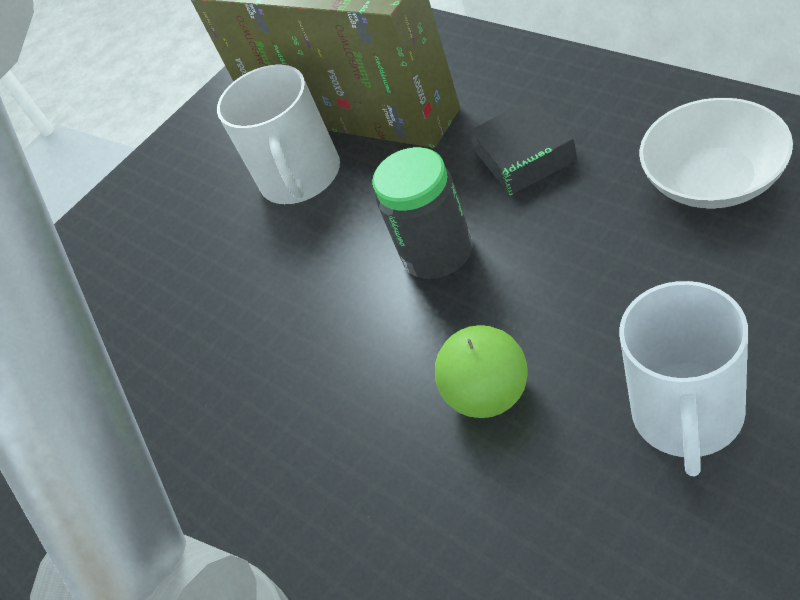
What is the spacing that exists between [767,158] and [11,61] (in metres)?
0.632

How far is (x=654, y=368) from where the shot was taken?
27.07 inches

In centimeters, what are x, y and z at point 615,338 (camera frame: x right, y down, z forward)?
(17.3, 3.1, 72.4)

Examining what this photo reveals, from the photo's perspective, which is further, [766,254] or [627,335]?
[766,254]

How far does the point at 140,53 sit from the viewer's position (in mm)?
2817

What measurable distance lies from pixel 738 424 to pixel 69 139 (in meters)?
1.518

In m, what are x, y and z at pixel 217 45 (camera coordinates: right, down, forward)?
(-0.193, -0.269, 0.955)

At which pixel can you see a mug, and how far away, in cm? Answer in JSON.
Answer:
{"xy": [686, 348], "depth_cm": 67.4}

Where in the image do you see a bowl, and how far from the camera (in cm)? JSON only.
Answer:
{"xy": [716, 152], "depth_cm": 80.8}

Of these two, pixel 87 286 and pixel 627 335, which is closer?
pixel 627 335

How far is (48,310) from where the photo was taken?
16.28 inches

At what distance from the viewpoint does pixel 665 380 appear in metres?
0.575

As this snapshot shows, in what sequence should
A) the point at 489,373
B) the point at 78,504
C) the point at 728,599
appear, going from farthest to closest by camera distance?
1. the point at 489,373
2. the point at 728,599
3. the point at 78,504

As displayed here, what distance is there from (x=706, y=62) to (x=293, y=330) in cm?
73.3

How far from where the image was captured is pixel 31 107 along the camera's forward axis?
5.821 feet

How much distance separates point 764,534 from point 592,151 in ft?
1.302

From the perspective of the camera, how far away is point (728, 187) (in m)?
0.781

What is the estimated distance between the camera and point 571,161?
2.796 ft

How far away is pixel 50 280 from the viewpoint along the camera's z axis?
0.413 m
